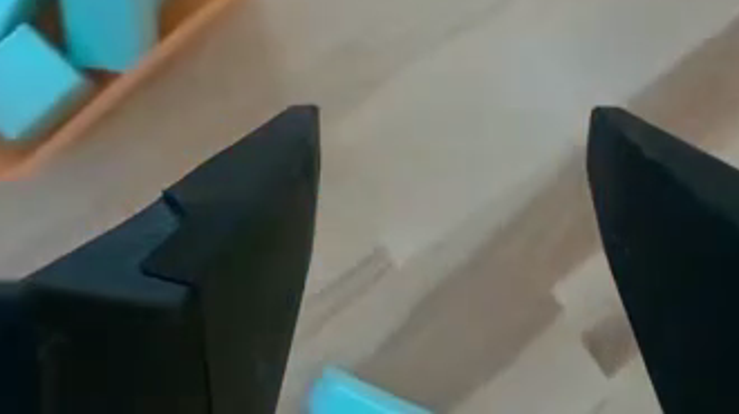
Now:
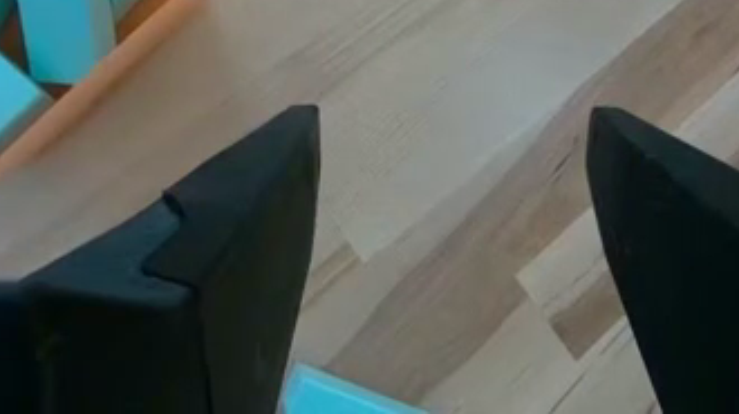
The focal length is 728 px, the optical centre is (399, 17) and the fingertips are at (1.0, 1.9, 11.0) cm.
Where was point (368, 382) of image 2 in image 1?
[398, 390]
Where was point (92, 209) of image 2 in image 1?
[130, 199]
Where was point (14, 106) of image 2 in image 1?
[52, 91]
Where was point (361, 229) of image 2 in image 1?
[397, 233]
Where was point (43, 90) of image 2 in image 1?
[83, 76]
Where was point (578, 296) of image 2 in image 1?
[614, 313]
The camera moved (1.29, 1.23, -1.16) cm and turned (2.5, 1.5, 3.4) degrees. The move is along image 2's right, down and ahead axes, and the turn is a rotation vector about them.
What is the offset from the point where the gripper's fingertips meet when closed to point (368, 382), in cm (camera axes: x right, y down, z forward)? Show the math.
Match in image 1: (398, 390)
Lens distortion: small
Without the rotation = (398, 390) rotated by (-2.5, -1.5, -3.4) degrees = (402, 431)
Shift in y = 431 - 382 = 49 px
Pixels from centre = 431 - 17 = 414 px
Depth = (focal length × move down - pixels from centre × move ahead) / shift = (728 × 1.23 - 414 × (-1.16)) / 49 = (895.44 - (-480.24)) / 49 = 1375.68 / 49 = 28.1 cm
Right of the camera = (x - centre x) × depth / focal length = (368 - 399) × 28.1 / 728 = -1.2 cm
Down from the camera = (y - centre y) × depth / focal length = (382 - 17) × 28.1 / 728 = 14.1 cm
From the fingertips = (right, down, depth) - fingertips = (-1.2, 14.1, 28.1) - (1.0, 1.9, 11.0) = (-2.2, 12.2, 17.1) cm
Between the fingers? no
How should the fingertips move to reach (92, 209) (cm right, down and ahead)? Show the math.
Match in image 1: (130, 199)
Lens distortion: small
Without the rotation = (130, 199) rotated by (-2.5, -1.5, -3.4) degrees = (117, 252)
Shift in y = 252 - 209 = 43 px
Pixels from centre = 252 - 17 = 235 px
Depth = (focal length × move down - pixels from centre × move ahead) / shift = (728 × 1.23 - 235 × (-1.16)) / 43 = (895.44 - (-272.6)) / 43 = 1168.04 / 43 = 27.2 cm
Right of the camera = (x - centre x) × depth / focal length = (92 - 399) × 27.2 / 728 = -11.5 cm
Down from the camera = (y - centre y) × depth / focal length = (209 - 17) × 27.2 / 728 = 7.2 cm
From the fingertips = (right, down, depth) - fingertips = (-11.5, 7.2, 27.2) - (1.0, 1.9, 11.0) = (-12.5, 5.3, 16.2) cm
Between the fingers? no
